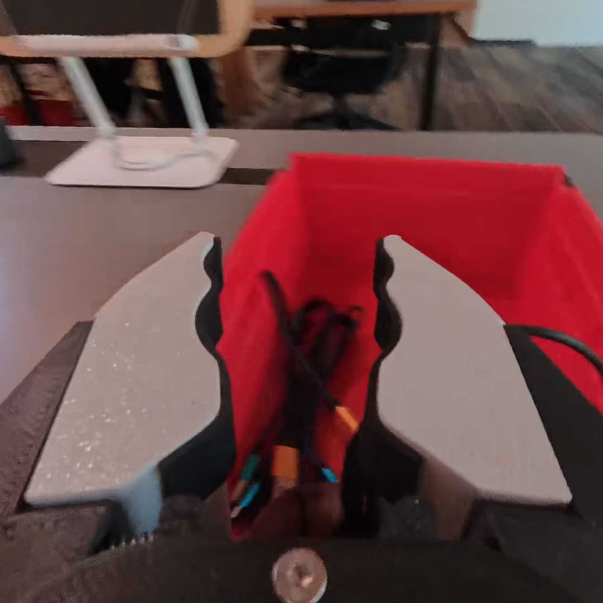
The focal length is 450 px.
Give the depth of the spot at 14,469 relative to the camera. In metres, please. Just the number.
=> 0.066
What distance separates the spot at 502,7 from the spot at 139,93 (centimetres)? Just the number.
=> 339.0
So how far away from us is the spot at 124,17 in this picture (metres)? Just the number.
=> 0.469
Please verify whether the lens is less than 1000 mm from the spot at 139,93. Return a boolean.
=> false
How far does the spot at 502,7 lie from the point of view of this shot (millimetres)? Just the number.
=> 3846
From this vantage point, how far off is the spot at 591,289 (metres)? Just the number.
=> 0.262
